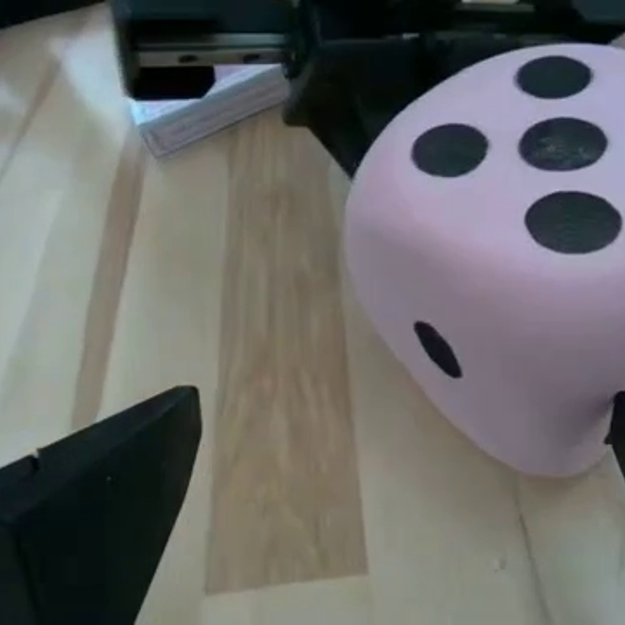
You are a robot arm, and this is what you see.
How much should the hand move in the plane normal to the approach direction to point right at the pink die?
Right by 2.8 centimetres / up by 3.8 centimetres.
